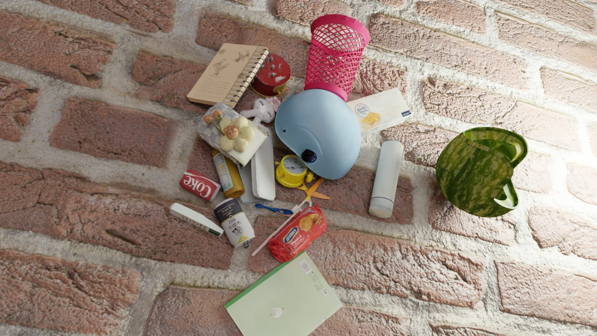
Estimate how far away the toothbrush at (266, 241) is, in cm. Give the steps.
Edges: (299, 206), (251, 255)
True size across the line of sight ≈ 17.9 cm
Apparent size = √((299 - 251)² + (255 - 206)²) = 69 px
Focal length ≈ 430 px
Distance from the camera = focal length · true size / apparent size = 430 · 17.9 / 69 = 111.6 cm
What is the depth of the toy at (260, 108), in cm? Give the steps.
Edges: (240, 111), (276, 111)
True size across the line of sight ≈ 10.2 cm
Apparent size = 276 - 240 = 36 px
Distance from the camera = focal length · true size / apparent size = 430 · 10.2 / 36 = 121.8 cm
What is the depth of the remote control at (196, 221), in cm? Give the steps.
Edges: (169, 206), (223, 232)
True size across the line of sight ≈ 14.7 cm
Apparent size = √((223 - 169)² + (232 - 206)²) = 60 px
Distance from the camera = focal length · true size / apparent size = 430 · 14.7 / 60 = 105.3 cm
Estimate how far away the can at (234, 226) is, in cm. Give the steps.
Edges: (222, 200), (248, 246)
True size across the line of sight ≈ 13.0 cm
Apparent size = √((248 - 222)² + (246 - 200)²) = 53 px
Distance from the camera = focal length · true size / apparent size = 430 · 13.0 / 53 = 105.5 cm
